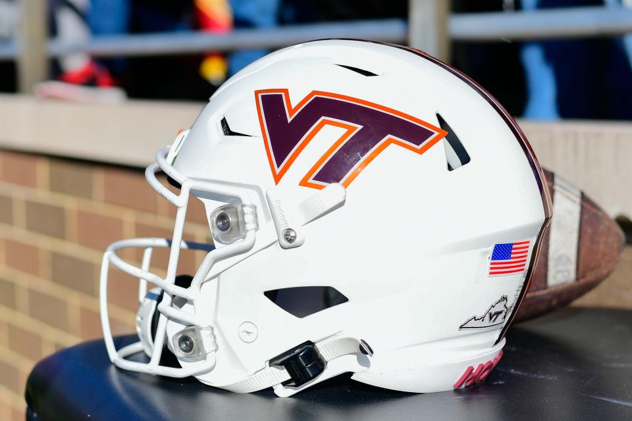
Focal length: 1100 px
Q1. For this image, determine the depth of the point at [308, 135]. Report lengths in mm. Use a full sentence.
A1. In this image, the depth of the point at [308, 135] is roughly 843 millimetres.

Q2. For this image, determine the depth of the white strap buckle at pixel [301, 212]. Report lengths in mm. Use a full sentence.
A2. In this image, the depth of the white strap buckle at pixel [301, 212] is roughly 834 millimetres.

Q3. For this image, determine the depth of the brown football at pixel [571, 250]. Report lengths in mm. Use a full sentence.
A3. In this image, the depth of the brown football at pixel [571, 250] is roughly 1010 millimetres.

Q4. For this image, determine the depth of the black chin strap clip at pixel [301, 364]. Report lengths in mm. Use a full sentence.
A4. In this image, the depth of the black chin strap clip at pixel [301, 364] is roughly 849 millimetres.

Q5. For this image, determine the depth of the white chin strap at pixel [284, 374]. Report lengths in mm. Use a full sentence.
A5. In this image, the depth of the white chin strap at pixel [284, 374] is roughly 859 millimetres.

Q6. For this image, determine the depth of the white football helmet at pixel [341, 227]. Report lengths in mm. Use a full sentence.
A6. In this image, the depth of the white football helmet at pixel [341, 227] is roughly 835 millimetres.

